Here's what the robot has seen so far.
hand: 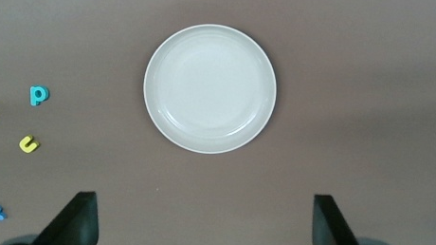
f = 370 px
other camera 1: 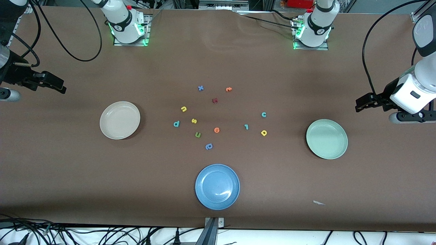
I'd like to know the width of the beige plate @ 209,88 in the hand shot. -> 7.8 inches
